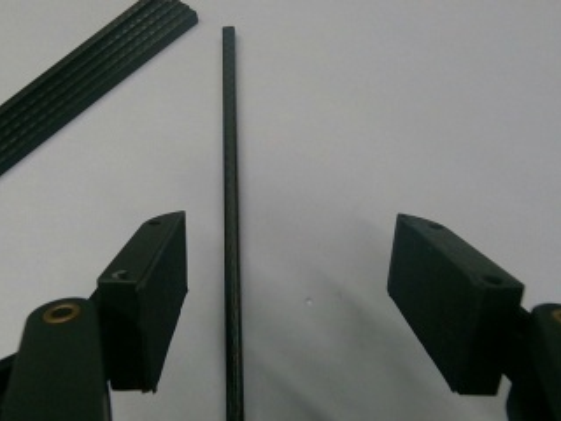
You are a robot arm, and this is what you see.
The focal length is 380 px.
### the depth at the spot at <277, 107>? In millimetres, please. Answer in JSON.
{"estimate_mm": 163}

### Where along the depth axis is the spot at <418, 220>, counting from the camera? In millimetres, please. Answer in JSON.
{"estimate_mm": 93}

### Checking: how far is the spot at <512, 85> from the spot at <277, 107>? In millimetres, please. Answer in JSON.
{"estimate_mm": 101}

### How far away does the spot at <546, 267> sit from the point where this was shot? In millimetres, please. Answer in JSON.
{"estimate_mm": 130}

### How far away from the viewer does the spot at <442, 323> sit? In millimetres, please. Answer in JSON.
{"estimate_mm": 76}

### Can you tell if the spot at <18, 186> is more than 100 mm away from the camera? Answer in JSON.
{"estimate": true}

